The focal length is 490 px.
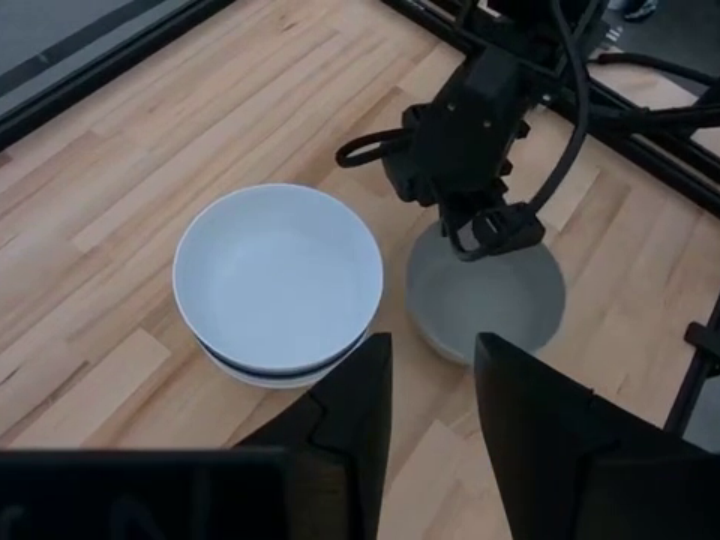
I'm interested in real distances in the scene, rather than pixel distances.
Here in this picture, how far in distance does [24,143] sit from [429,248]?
17.65 inches

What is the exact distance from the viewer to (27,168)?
0.532 metres

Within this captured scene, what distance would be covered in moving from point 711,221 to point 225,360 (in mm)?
632

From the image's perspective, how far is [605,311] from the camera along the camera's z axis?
53.4cm

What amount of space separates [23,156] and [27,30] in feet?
5.086

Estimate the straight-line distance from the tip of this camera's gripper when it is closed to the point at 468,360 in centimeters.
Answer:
35.7

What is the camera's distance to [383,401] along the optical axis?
0.280 feet

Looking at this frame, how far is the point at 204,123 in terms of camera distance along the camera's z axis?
1.898ft

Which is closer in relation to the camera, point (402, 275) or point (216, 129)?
point (402, 275)

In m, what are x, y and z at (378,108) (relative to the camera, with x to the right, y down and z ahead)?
(0.024, -0.204, 0.617)

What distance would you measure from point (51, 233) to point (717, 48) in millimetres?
2572

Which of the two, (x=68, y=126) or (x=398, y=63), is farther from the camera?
(x=398, y=63)

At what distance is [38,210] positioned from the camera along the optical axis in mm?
513

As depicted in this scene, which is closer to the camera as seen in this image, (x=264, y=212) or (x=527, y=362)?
(x=527, y=362)

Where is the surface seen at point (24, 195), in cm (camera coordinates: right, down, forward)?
(-34.2, -7.6, 51.9)

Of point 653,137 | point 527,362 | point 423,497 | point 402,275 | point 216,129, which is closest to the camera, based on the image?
point 527,362

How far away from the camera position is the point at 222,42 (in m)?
0.635

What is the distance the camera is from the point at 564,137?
0.629 metres

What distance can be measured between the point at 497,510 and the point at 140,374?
352 millimetres

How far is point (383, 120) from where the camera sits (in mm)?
609

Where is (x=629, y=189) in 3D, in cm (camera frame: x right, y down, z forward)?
(35.2, -10.5, 61.0)

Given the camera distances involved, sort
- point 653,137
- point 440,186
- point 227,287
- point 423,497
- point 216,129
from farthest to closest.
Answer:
point 653,137 > point 216,129 > point 423,497 > point 227,287 > point 440,186

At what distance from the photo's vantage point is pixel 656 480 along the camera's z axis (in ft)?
0.140

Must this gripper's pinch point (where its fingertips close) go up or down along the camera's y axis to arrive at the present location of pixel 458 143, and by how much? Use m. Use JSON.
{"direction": "up", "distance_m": 0.105}

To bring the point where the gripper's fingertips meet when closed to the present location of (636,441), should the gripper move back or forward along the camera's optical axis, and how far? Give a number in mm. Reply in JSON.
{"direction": "back", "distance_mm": 51}

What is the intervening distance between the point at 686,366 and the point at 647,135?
32.2 centimetres

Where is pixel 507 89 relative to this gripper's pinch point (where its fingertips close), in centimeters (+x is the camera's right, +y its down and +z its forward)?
(7.6, -13.6, 19.6)
